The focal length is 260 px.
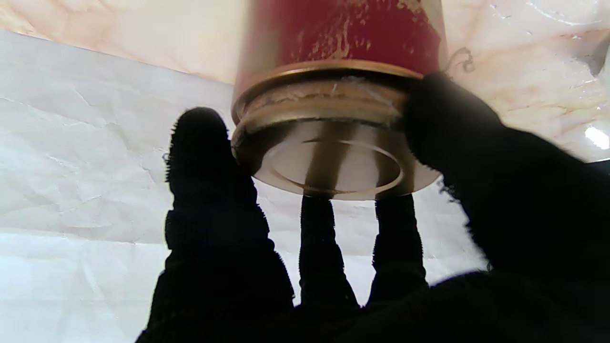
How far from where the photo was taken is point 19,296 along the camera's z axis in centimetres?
23.2

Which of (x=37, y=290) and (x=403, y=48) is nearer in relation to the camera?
(x=403, y=48)

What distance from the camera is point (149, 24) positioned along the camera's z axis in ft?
0.872

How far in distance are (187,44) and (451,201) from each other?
512mm

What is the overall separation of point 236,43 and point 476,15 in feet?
0.801

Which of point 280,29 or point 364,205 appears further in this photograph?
point 364,205

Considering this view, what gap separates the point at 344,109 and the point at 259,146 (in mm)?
36

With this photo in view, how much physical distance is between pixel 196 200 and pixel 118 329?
0.277m

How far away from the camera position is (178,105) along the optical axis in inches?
14.14

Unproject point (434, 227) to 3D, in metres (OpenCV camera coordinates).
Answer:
(0.225, 0.108, 0.469)

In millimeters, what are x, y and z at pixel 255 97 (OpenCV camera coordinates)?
(-19, -25, 91)

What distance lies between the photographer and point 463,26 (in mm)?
259

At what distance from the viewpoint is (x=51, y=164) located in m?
0.277

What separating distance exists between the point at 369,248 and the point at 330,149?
14.50 inches

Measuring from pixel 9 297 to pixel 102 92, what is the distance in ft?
0.757

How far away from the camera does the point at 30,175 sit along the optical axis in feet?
0.870

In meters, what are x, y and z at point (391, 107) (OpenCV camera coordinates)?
(0.025, -0.019, 0.081)

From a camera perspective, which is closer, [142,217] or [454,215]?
[142,217]

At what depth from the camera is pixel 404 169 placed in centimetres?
10.6

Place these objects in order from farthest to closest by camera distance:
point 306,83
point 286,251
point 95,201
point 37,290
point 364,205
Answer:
point 364,205
point 286,251
point 95,201
point 37,290
point 306,83

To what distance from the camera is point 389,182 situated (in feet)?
0.387

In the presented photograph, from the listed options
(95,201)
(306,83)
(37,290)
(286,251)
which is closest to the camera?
(306,83)

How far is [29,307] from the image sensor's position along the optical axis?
23.2 centimetres
